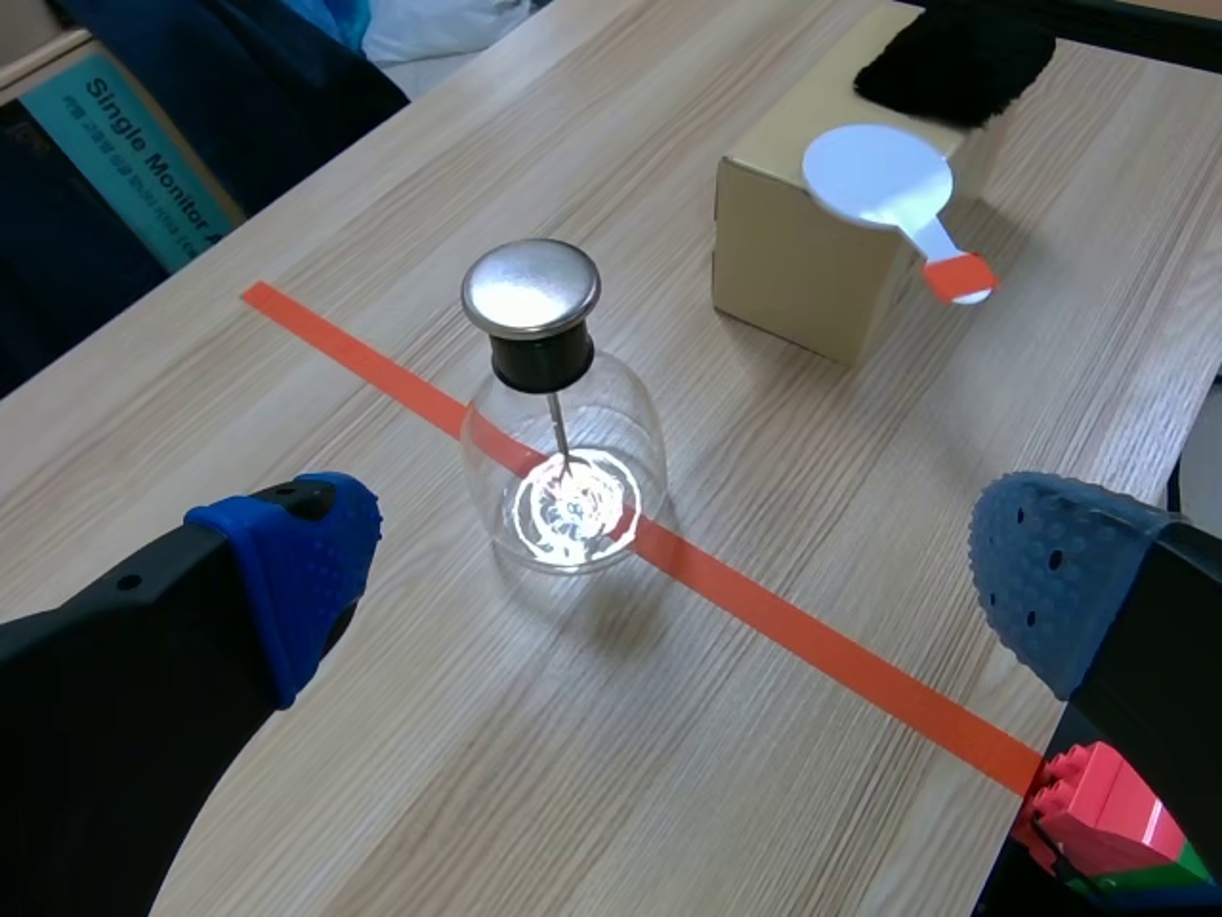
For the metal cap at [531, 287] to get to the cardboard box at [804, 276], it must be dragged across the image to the right.
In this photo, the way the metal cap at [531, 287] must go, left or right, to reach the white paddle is right.
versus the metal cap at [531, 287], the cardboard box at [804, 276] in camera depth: farther
